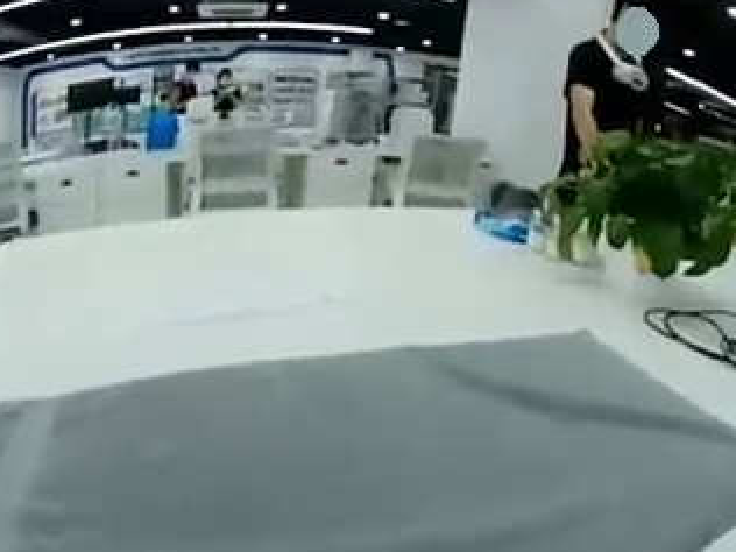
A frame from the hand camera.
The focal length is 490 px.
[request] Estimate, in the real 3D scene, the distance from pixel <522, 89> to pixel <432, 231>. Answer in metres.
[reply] 2.9 m
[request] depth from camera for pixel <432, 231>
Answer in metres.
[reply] 1.0 m
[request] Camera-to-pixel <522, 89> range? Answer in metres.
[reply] 3.5 m
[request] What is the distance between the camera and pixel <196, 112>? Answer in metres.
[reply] 3.5 m
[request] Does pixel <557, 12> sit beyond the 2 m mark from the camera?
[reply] Yes
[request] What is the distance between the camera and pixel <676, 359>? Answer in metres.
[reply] 0.5 m
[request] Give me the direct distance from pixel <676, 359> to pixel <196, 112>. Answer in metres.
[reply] 3.7 m
